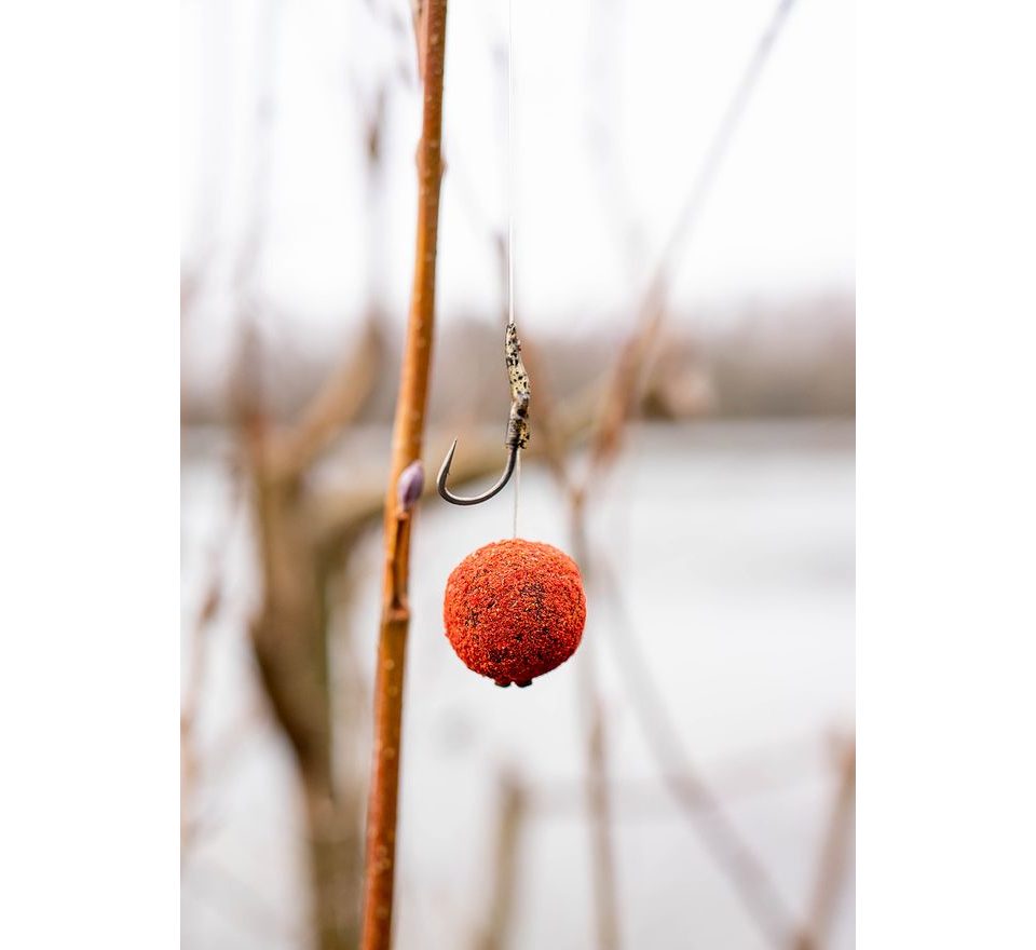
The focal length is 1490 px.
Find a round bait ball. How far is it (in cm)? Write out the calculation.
Location: (515, 610)
Edge pixels: (469, 668), (560, 551)
Size in the image = sqrt((560 - 469)**2 + (668 - 551)**2) = 148 px
Real size ~ 1.9 cm
Depth = focal length * real size / size in the image = 1490 * 1.9 / 148 = 19.1 cm
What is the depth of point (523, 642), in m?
0.19
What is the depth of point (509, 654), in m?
0.19
